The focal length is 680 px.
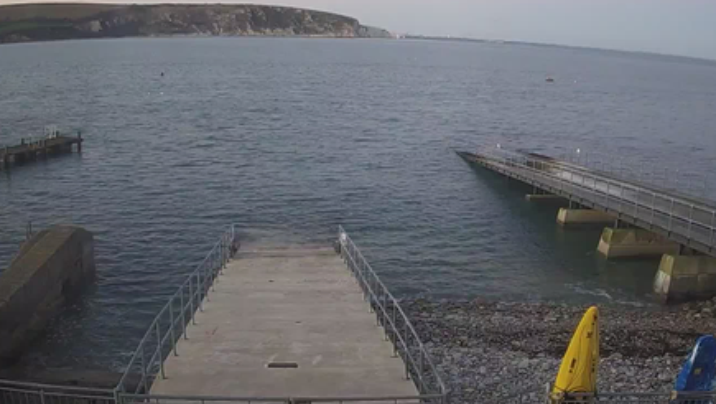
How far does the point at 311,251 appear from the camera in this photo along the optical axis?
23933 mm

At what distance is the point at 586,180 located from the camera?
3885 centimetres

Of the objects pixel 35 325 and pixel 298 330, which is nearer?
pixel 298 330

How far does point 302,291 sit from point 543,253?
57.7 feet

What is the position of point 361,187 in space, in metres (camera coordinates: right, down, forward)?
(0.26, -1.02, 46.76)

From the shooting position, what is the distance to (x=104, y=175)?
49013 mm

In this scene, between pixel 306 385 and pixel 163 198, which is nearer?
pixel 306 385

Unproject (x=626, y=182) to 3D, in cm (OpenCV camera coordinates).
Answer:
(1525, -112, 3772)

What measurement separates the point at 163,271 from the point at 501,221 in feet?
60.8

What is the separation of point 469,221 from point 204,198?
16291 mm

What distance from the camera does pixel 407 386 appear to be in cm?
1267

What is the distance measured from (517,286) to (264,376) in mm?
17768

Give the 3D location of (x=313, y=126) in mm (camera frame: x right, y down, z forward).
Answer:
(-4813, -8336, 75559)

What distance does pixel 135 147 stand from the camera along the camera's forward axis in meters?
60.0

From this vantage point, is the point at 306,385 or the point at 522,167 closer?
the point at 306,385

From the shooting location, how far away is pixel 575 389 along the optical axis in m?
9.99

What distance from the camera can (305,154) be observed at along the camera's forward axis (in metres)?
59.0

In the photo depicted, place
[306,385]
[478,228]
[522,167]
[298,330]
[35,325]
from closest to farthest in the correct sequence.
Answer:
1. [306,385]
2. [298,330]
3. [35,325]
4. [478,228]
5. [522,167]

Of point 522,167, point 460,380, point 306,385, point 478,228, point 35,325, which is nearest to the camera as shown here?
point 306,385

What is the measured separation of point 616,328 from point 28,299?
64.9 ft

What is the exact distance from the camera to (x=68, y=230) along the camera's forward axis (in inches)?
1104

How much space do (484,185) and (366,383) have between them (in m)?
35.8

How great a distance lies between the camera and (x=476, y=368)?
19647mm
